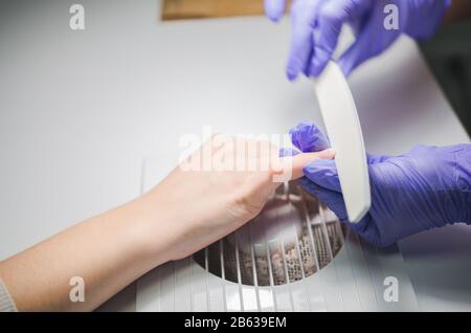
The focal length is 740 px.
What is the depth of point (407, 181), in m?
0.683
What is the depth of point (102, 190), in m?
0.756
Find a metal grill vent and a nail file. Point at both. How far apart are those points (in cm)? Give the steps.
Metal grill vent: at (277, 242), depth ≈ 70.7 cm
Nail file: at (345, 138), depth ≈ 65.8 cm
Difference across the image ≈ 11.3 cm
Depth difference = 70.7 - 65.8 = 4.9 cm
Straight-line distance = √(difference across the image² + depth difference²) = √(11.3² + 4.9²) = 12.3 cm
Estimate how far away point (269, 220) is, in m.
0.725
